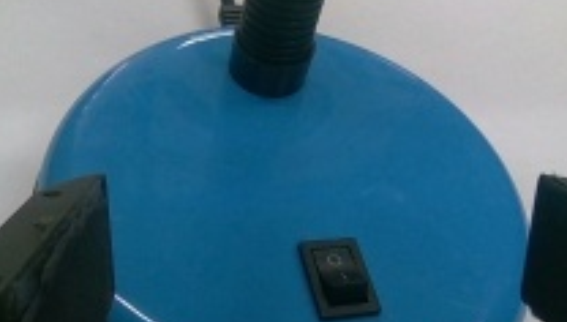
the black rocker switch seen at (339, 279) distance to camera ... 5.6 in
closest to lens, point (298, 252) or point (83, 36) ... Point (298, 252)
distance from camera to point (459, 143) ... 7.3 in
point (342, 203)–the black rocker switch seen at (339, 279) distance ... 1.0 in
lens-to-point (342, 203) distance ... 6.3 in
